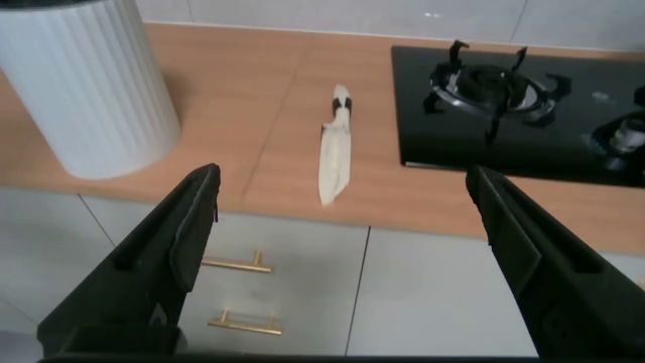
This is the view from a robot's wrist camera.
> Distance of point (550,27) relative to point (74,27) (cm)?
95.9
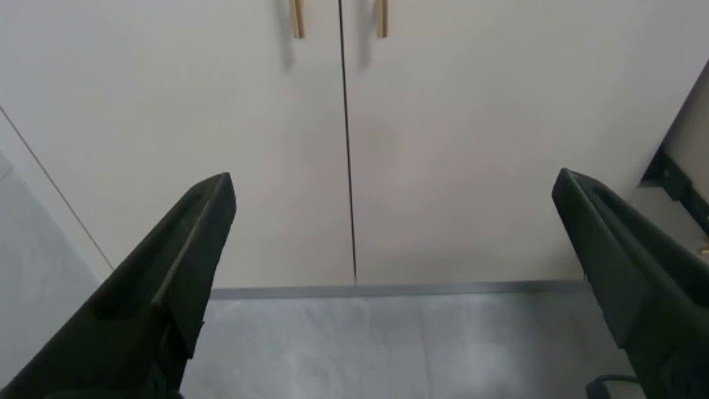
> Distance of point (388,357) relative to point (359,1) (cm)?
63.7
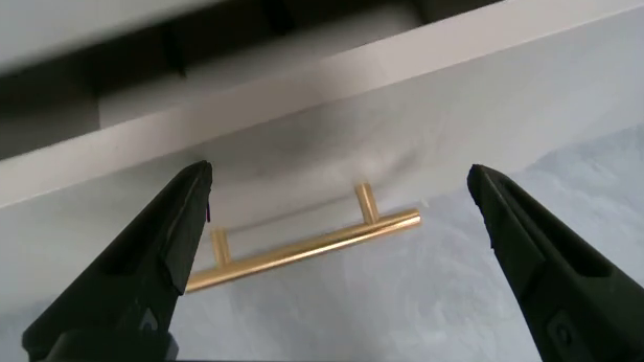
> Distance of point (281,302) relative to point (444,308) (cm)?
30.2
